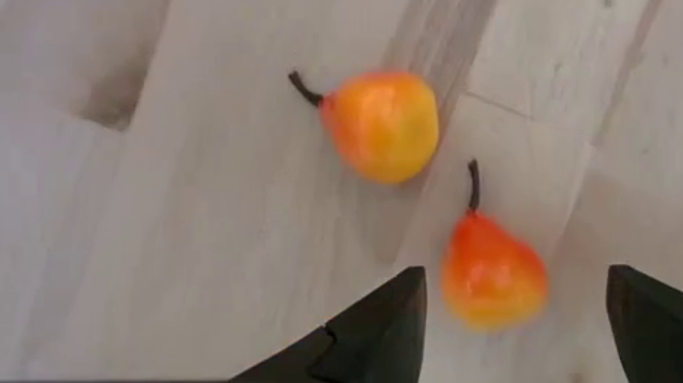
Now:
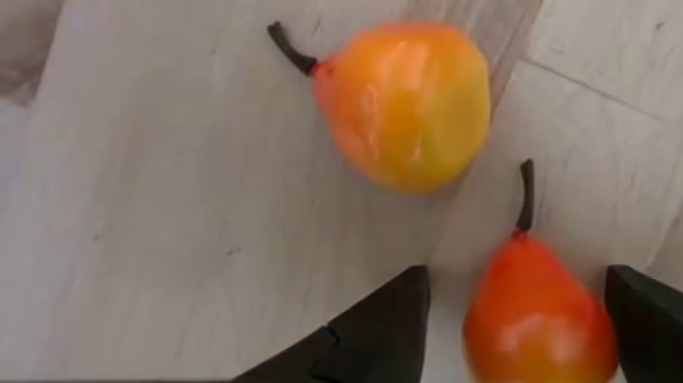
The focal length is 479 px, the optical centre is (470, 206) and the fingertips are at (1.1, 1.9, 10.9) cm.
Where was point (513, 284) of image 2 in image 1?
[471, 246]
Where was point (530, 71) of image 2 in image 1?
[470, 100]
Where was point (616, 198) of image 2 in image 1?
[535, 187]
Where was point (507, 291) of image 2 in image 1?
[467, 251]
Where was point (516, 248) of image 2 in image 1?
[470, 221]
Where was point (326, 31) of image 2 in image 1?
[329, 76]
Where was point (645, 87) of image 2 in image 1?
[550, 109]
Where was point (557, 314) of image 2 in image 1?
[504, 265]
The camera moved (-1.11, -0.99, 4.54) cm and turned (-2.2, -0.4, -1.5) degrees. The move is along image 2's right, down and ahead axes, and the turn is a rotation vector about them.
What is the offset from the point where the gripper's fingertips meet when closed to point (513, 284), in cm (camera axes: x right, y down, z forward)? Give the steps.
Same point in image 1: (471, 246)
Lens distortion: small
Without the rotation = (471, 246) rotated by (2.2, 0.4, 1.5) degrees = (474, 228)
Parallax in y = 228 - 284 = -56 px
Pixels from centre = 228 - 206 = 22 px
Depth = (focal length * move down - pixels from centre * move ahead) / parallax = (479 * (-0.99) - 22 * 4.54) / (-56) = (-474.21 - 99.88) / (-56) = -574.09 / (-56) = 10.3 cm
Right of the camera = (x - centre x) * depth / focal length = (513 - 470) * 10.3 / 479 = 0.9 cm
Down from the camera = (y - centre y) * depth / focal length = (284 - 206) * 10.3 / 479 = 1.7 cm
From the fingertips = (right, down, depth) - fingertips = (0.9, 1.7, 10.3) - (1.1, 1.9, 10.9) = (-0.2, -0.2, -0.6) cm
Between the fingers? yes
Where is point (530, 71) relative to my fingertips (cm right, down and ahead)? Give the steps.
Same point in image 1: (470, 100)
Lens distortion: small
Without the rotation = (470, 100) rotated by (2.2, 0.4, 1.5) degrees = (476, 81)
Parallax in x = 476 - 530 = -54 px
Pixels from centre = 476 - 470 = 6 px
Depth = (focal length * move right - pixels from centre * move ahead) / parallax = (479 * (-1.11) - 6 * 4.54) / (-54) = (-531.69 - 27.24) / (-54) = -558.93 / (-54) = 10.4 cm
Right of the camera = (x - centre x) * depth / focal length = (530 - 470) * 10.4 / 479 = 1.3 cm
Down from the camera = (y - centre y) * depth / focal length = (71 - 206) * 10.4 / 479 = -2.9 cm
From the fingertips = (right, down, depth) - fingertips = (1.3, -2.9, 10.4) - (1.1, 1.9, 10.9) = (0.2, -4.8, -0.5) cm
Between the fingers? no
